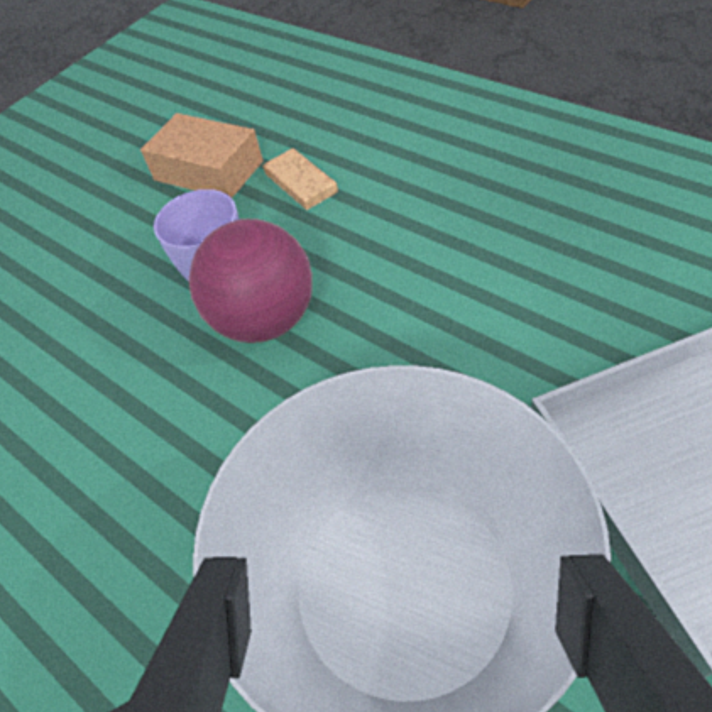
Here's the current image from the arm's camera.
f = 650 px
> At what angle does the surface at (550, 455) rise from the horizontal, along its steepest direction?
75°
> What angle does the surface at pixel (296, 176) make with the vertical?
90°
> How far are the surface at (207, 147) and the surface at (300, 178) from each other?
2.6 inches
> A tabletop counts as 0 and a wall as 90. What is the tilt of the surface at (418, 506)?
0°
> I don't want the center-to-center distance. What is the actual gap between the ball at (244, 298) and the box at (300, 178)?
2.6 inches
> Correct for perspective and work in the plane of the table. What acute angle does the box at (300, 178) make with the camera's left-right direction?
54°
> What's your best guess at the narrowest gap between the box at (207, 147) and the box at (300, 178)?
0.4 inches
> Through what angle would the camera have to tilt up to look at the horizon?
52°
